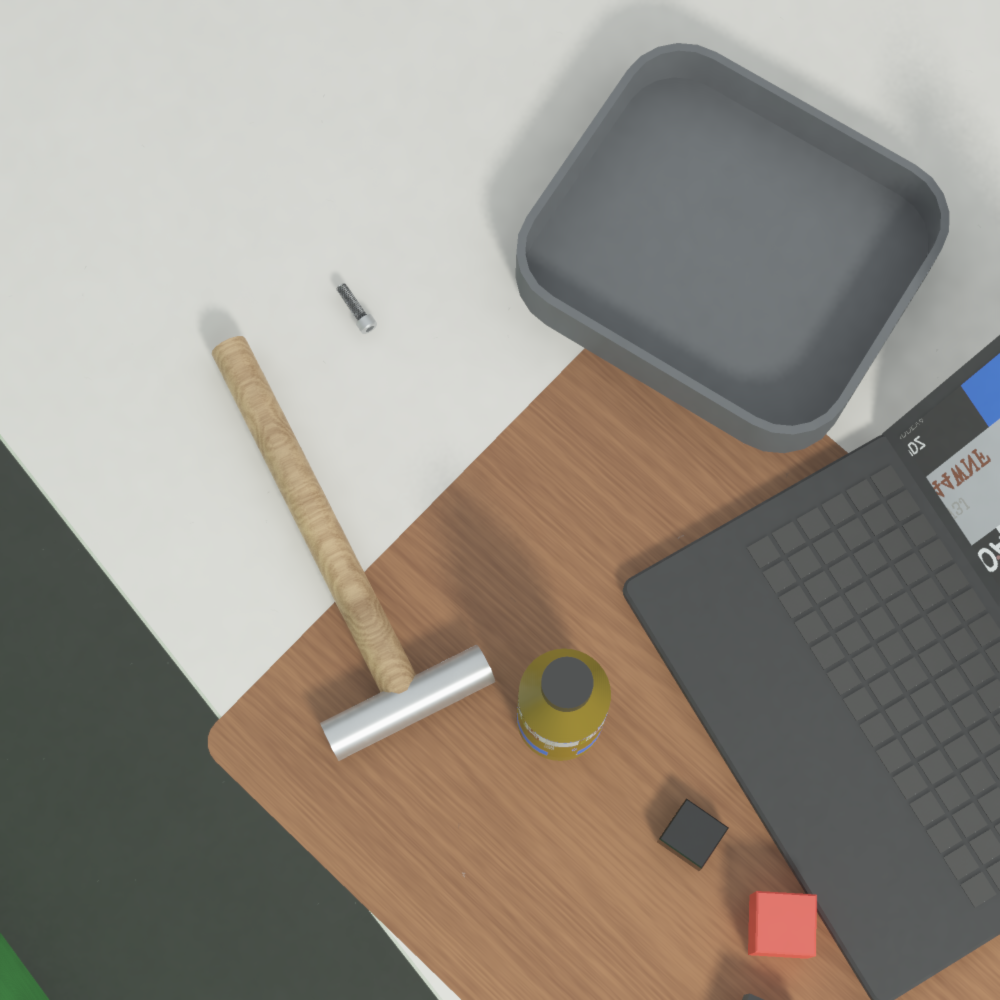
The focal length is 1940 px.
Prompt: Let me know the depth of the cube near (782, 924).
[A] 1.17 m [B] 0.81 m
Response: [A] 1.17 m

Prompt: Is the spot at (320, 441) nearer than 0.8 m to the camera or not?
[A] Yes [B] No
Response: [B] No

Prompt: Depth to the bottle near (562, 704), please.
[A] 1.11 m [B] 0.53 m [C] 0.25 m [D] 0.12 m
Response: [A] 1.11 m

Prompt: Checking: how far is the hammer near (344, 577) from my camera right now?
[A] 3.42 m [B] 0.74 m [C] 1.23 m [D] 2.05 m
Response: [C] 1.23 m

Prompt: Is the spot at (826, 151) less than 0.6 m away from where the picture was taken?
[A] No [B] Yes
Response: [A] No

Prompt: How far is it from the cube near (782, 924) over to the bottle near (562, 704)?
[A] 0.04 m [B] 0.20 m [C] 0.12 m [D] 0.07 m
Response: [B] 0.20 m

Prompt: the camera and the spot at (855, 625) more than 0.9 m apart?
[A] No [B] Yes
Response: [B] Yes

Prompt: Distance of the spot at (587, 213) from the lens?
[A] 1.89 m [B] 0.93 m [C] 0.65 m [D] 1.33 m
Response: [D] 1.33 m

